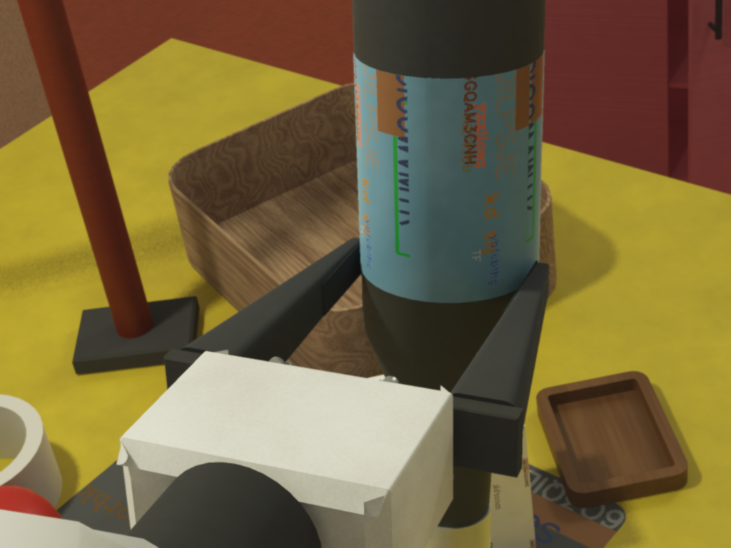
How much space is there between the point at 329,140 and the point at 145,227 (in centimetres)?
16.4

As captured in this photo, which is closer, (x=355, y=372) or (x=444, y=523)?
(x=444, y=523)

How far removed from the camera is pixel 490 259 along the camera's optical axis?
46.1cm

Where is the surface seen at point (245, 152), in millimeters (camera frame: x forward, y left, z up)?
(1135, 94, 95)

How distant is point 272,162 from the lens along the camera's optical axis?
1.155m

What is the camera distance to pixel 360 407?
378 mm

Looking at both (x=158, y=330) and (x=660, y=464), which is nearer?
(x=660, y=464)

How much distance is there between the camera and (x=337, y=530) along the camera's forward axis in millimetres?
348

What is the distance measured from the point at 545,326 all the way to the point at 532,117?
0.563 m

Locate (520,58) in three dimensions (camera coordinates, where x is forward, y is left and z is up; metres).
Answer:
(0.439, -0.047, 0.065)

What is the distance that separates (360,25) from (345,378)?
0.384 ft

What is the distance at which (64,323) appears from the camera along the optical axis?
108.0 centimetres

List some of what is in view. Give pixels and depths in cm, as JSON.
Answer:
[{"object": "tray", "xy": [611, 439], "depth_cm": 90.5}]

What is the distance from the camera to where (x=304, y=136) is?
1.161 m

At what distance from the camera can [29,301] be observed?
3.635ft

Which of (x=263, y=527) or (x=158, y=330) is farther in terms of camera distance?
(x=158, y=330)

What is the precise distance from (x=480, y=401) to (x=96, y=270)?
776 millimetres

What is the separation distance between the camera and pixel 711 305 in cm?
100.0
